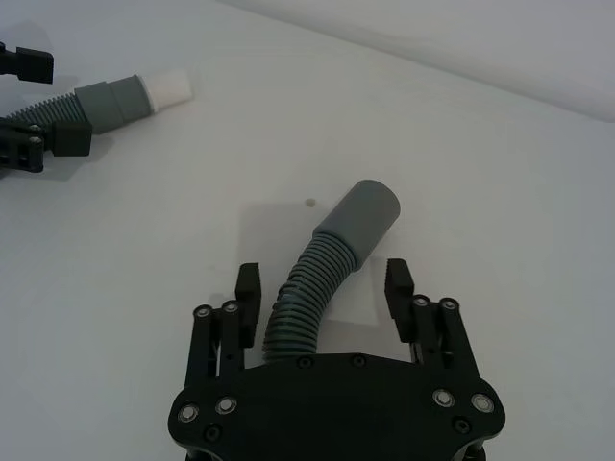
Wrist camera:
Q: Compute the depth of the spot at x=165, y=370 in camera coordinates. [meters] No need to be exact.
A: Looks like 0.18 meters.
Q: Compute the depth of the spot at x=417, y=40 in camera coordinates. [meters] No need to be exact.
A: Looks like 0.36 meters.
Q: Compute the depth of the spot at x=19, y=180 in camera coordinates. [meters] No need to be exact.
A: Looks like 0.25 meters.
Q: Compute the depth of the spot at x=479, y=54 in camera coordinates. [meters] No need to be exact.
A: Looks like 0.34 meters.
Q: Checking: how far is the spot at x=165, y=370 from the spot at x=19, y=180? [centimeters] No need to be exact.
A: 17 centimeters or so.
